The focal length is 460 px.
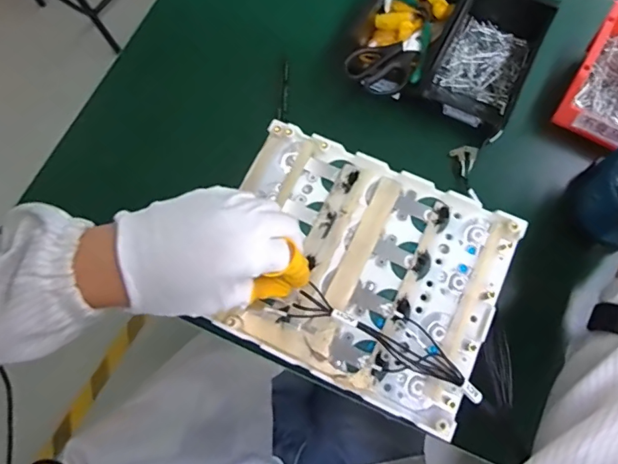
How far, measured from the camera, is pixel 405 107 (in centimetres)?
56.2

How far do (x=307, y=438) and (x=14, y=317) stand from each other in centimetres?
33.5

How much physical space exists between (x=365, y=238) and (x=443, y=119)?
0.790 feet

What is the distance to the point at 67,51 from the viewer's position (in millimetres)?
2052

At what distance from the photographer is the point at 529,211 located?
0.540 meters

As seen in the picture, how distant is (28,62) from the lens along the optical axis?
6.774ft

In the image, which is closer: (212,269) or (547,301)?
(212,269)

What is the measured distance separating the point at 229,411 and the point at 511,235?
1.181ft

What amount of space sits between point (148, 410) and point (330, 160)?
1.164ft

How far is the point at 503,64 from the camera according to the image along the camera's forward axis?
1.849 feet

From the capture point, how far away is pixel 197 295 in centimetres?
33.1

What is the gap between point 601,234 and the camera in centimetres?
48.8

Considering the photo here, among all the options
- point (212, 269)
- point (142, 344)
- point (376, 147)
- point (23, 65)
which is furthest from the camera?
point (23, 65)

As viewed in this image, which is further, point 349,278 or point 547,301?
point 547,301

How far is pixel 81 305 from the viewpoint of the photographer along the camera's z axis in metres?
0.320

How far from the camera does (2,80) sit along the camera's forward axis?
6.859 feet

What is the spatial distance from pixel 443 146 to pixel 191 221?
34.7 cm

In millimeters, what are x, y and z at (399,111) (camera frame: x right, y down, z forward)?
(117, -155, 567)

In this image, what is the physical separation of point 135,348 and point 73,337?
1.168 meters

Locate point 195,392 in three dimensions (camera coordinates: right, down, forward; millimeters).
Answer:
(-121, 177, 570)

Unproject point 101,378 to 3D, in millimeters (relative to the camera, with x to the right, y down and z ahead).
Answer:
(-560, 396, 1439)

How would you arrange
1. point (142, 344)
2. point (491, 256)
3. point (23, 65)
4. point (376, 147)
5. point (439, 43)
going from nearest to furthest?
point (491, 256)
point (439, 43)
point (376, 147)
point (142, 344)
point (23, 65)

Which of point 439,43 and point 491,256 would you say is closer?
point 491,256
